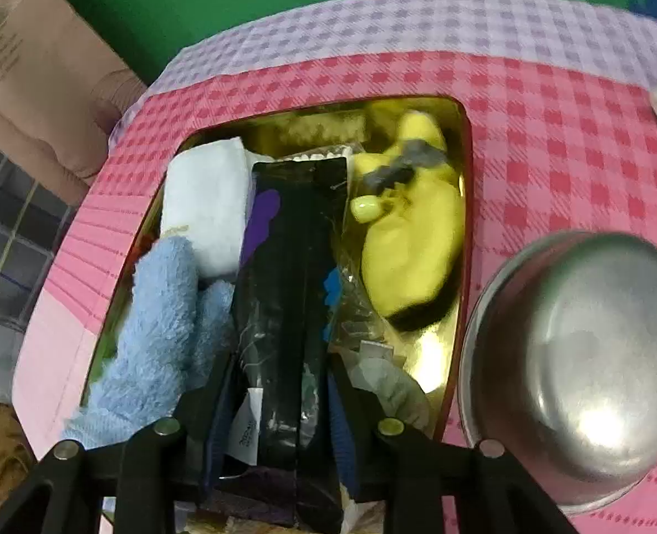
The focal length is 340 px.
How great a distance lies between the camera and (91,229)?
303mm

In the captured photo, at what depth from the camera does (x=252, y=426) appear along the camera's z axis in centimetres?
8.9

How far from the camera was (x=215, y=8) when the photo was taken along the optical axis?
354 mm

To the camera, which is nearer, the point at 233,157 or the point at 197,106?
the point at 233,157

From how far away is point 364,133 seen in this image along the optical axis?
0.169 m

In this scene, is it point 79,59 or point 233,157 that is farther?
point 79,59

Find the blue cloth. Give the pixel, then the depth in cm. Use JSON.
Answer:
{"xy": [162, 331], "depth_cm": 11.2}

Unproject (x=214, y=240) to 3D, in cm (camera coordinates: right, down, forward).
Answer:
(-5.0, -1.2, 14.5)

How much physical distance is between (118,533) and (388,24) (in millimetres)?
354

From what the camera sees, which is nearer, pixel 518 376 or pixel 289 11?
pixel 518 376

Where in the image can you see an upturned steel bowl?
(587,365)

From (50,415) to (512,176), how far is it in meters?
0.408

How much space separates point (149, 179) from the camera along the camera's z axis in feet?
0.944

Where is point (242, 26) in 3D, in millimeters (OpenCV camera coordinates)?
(-101, -318, 361)

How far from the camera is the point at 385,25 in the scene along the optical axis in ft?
0.828

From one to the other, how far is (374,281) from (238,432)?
0.076 metres

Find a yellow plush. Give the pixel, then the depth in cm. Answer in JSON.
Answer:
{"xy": [416, 230], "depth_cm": 13.0}

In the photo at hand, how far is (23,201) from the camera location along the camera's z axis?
1.717ft

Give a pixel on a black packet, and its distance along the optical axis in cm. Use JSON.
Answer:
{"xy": [291, 276], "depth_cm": 11.3}

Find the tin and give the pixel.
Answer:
[463, 243]

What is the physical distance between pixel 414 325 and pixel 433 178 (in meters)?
0.061

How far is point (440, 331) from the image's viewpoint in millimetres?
138
